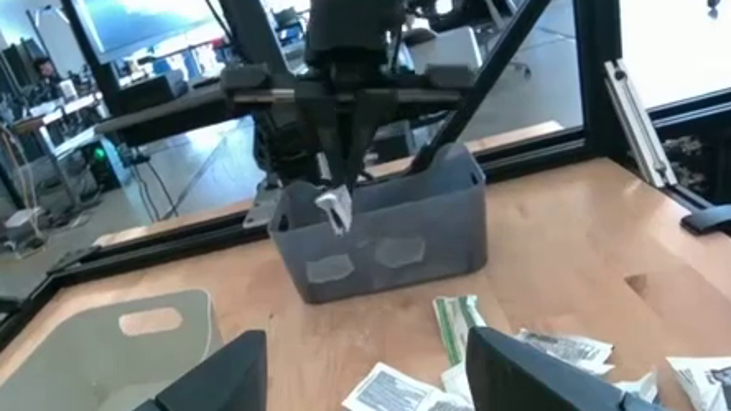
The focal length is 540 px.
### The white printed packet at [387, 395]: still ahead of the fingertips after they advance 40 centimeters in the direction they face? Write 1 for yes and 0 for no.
0

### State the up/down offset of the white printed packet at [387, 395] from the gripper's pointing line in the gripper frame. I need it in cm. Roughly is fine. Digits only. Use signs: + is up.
-15

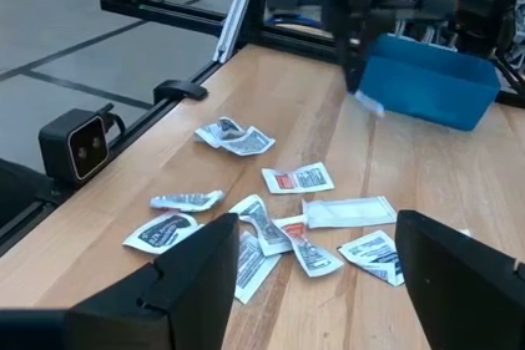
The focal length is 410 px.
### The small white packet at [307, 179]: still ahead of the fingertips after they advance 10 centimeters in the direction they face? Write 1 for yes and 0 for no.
1

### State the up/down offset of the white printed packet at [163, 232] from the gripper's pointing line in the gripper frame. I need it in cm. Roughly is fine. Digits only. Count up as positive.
-10

